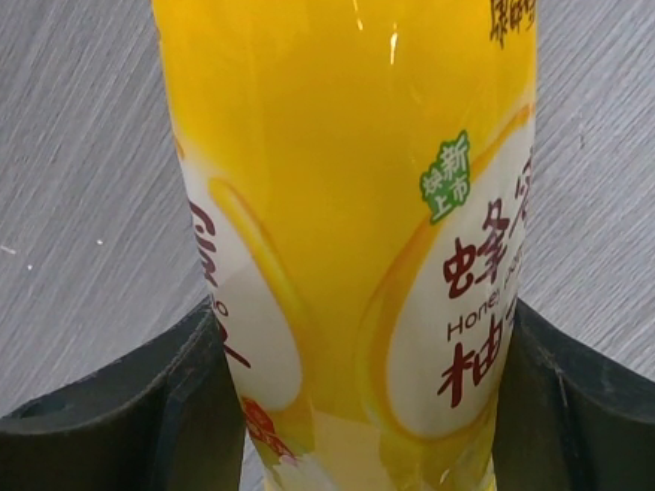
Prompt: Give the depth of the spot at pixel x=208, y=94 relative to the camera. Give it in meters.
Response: 0.065 meters

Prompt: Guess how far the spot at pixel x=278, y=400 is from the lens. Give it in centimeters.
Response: 9.1 centimeters

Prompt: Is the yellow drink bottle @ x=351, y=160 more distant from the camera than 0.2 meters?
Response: No

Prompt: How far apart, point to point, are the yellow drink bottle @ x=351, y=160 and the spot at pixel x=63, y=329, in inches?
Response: 14.4 inches

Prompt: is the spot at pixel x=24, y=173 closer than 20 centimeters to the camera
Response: No

